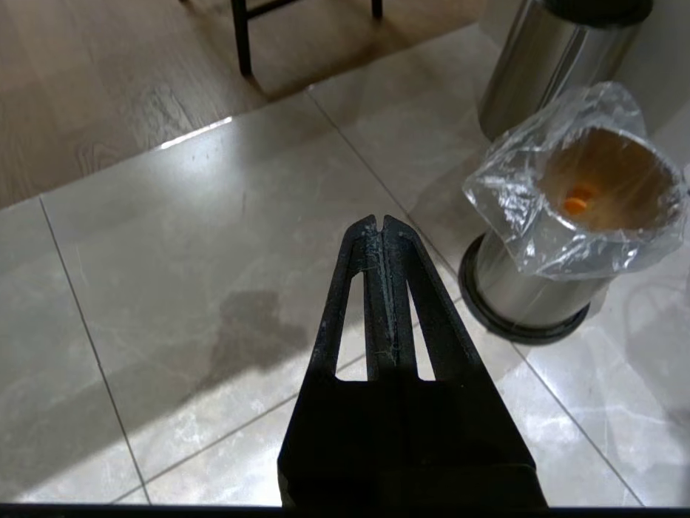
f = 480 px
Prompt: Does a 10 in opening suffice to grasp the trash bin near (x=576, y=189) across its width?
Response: yep

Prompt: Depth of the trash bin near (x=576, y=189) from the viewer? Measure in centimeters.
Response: Estimated at 75 cm.

